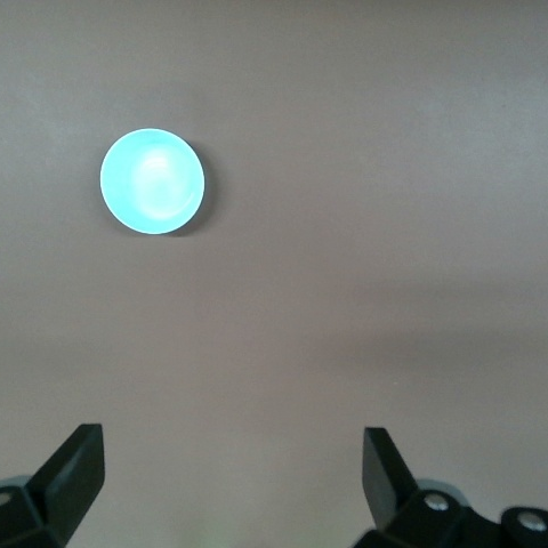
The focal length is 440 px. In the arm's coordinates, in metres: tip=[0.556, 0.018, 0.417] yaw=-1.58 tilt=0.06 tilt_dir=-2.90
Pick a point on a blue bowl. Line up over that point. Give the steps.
Blue bowl: pixel (152, 182)
Going straight down, the gripper lands at: (250, 267)
Offset right in the image ≈ -0.120 m
Offset up in the image ≈ 0.110 m
Image right, in the arm's axes = (cos(yaw), sin(yaw)) = (cos(-1.58), sin(-1.58)) = (-0.009, -1.000)
Image up, in the arm's axes = (-sin(yaw), cos(yaw)) = (1.000, -0.009)
Move = offset right × image right + offset up × image up = -0.120 × (-0.009, -1.000) + 0.110 × (1.000, -0.009) = (0.111, 0.119) m
Goal = tip + move = (0.556, 0.018) + (0.111, 0.119) = (0.667, 0.137) m
Distance to move = √(0.111² + 0.119²) = 0.163 m
Already lined up (within 0.02 m)? 0.163 ≥ 0.02, so no
